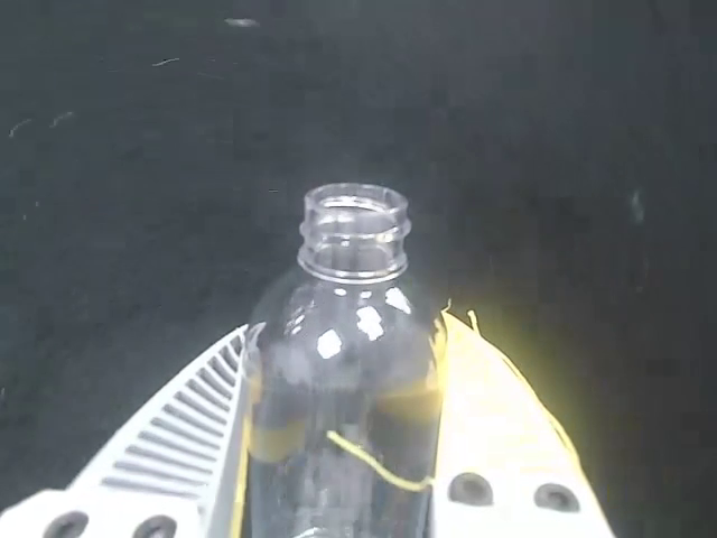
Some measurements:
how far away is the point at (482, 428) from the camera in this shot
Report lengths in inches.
3.7 inches
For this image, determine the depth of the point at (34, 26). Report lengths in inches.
9.4 inches
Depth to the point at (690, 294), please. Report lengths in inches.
9.3 inches
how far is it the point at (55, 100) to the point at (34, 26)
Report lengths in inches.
1.8 inches
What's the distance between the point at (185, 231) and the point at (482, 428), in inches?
6.3 inches
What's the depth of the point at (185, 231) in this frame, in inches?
8.5 inches
